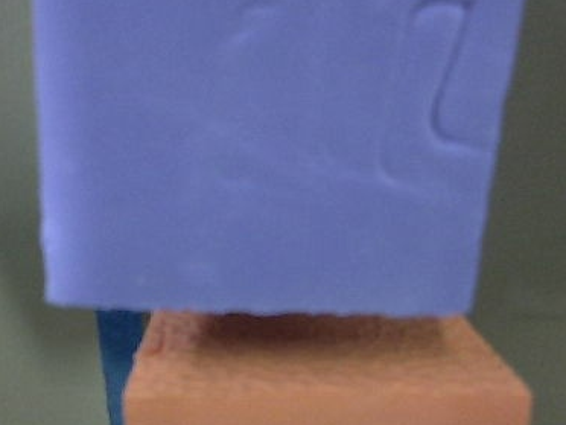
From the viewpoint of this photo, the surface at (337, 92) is 9 cm away.
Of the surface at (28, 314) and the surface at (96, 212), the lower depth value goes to the surface at (96, 212).
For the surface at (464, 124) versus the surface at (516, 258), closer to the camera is the surface at (464, 124).
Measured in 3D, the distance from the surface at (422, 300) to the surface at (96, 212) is 4 cm.
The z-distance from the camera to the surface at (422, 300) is 9 cm.
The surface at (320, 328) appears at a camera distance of 12 cm.
